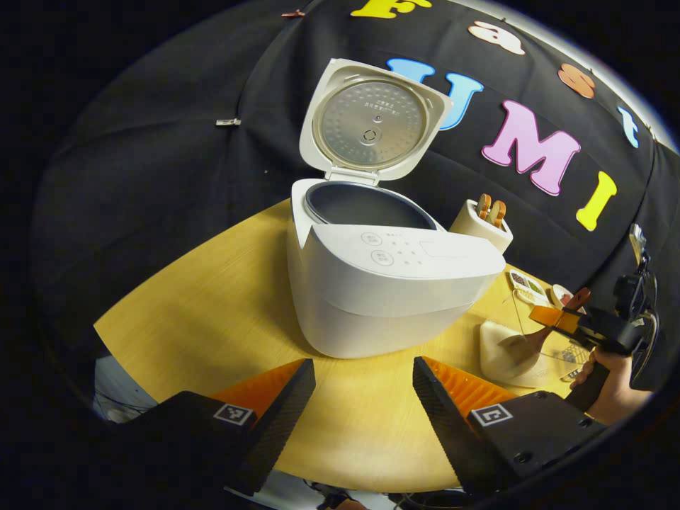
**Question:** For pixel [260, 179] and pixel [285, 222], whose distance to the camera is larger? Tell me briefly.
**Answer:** Pixel [260, 179] is the farther one.

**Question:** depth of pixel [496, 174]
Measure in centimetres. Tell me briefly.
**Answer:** It's roughly 57.1 cm from the lens.

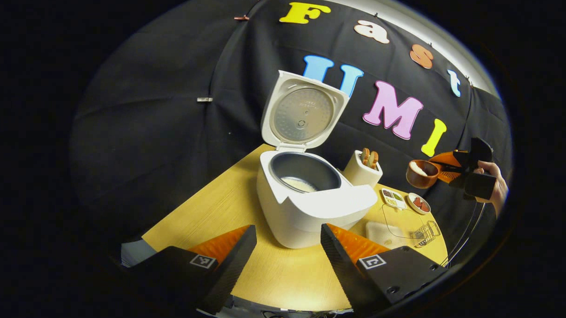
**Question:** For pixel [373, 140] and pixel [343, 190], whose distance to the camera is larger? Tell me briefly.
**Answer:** Pixel [373, 140] is the farther one.

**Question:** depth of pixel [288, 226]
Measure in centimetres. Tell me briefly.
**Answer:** It's roughly 25.1 cm from the lens.

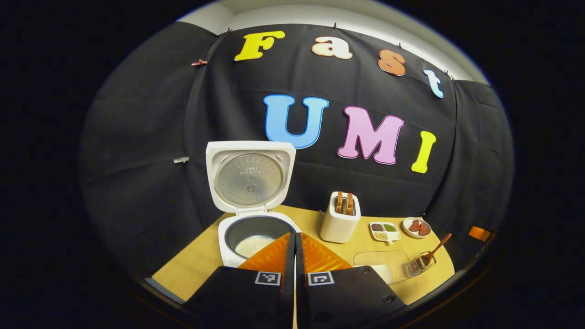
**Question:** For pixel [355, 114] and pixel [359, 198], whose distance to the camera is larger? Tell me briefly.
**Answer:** Pixel [359, 198] is the farther one.

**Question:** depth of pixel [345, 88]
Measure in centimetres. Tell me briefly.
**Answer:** It's roughly 60.3 cm from the lens.

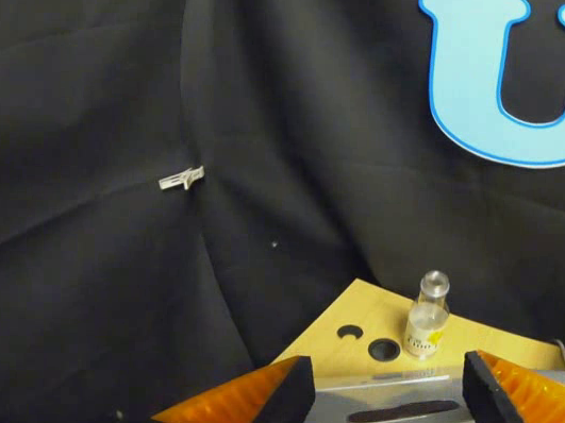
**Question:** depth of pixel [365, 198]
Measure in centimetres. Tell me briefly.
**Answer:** It's roughly 59.4 cm from the lens.

